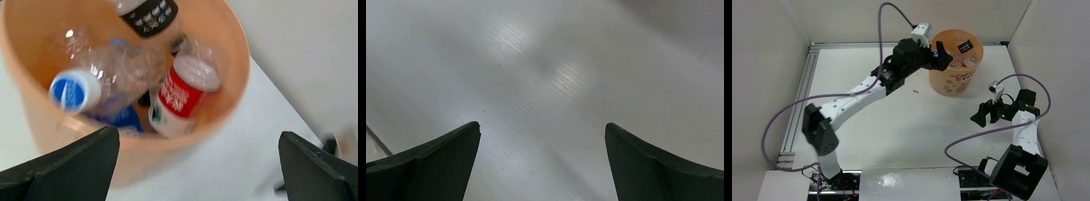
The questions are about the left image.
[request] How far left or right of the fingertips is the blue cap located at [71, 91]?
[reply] 8.5 centimetres to the left
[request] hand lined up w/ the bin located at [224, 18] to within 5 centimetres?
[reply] no
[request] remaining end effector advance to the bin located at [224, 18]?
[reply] 22.0 centimetres
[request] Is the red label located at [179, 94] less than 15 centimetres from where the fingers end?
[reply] no
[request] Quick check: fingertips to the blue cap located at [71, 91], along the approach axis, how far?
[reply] 4.7 centimetres
